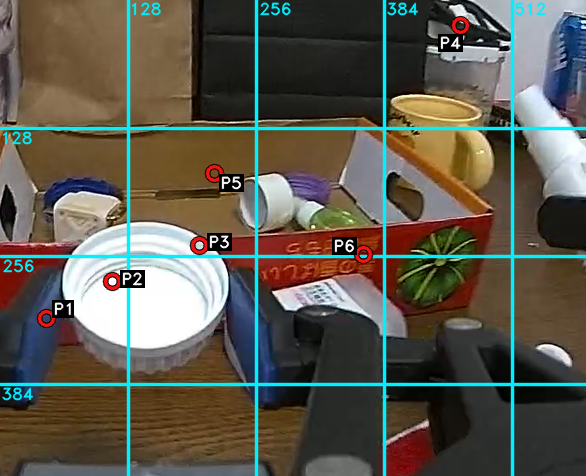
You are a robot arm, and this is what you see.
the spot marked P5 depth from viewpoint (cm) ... 57.7
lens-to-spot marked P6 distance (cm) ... 39.1
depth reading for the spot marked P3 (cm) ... 15.9
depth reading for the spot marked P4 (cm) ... 70.9
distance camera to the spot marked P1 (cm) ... 12.2
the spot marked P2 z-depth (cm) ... 15.1
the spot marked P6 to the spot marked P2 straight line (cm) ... 25.5
